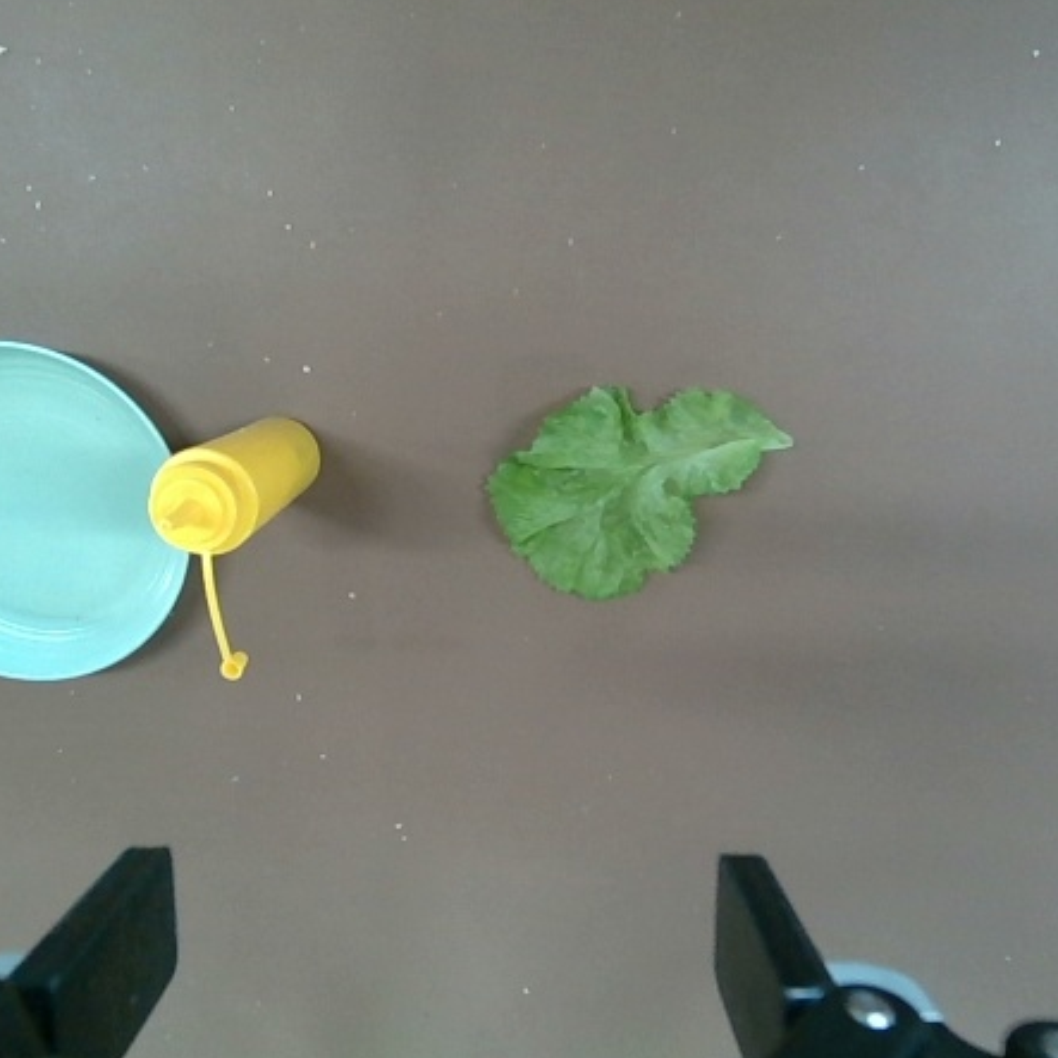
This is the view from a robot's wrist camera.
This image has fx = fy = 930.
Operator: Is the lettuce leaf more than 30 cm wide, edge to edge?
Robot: Nope
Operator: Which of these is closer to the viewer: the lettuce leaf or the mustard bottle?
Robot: The mustard bottle
